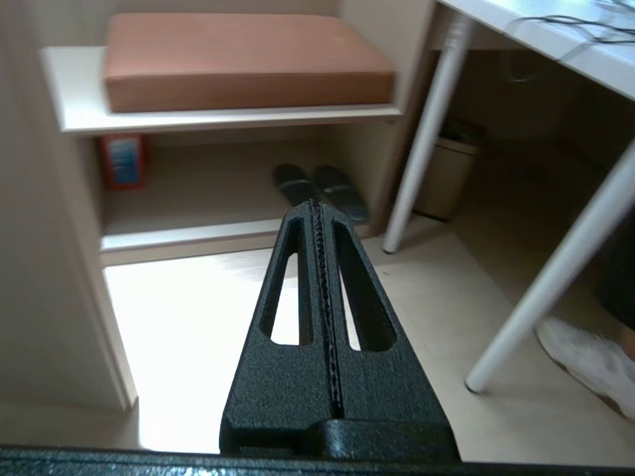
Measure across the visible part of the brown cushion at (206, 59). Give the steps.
Real span ≈ 68.0 cm
Edge pixels: (105, 63), (380, 54)
Span in pixels = √((380 − 105)² + (63 − 54)²) = 275 px
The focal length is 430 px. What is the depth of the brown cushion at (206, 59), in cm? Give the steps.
Depth = focal length × real span ÷ span in pixels = 430 × 68.0 ÷ 275 = 106.3 cm
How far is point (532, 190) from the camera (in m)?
1.609
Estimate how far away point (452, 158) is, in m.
1.307
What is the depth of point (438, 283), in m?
1.238
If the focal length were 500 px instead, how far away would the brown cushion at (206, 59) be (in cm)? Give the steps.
Depth = focal length × real span ÷ span in pixels = 500 × 68.0 ÷ 275 = 123.6 cm
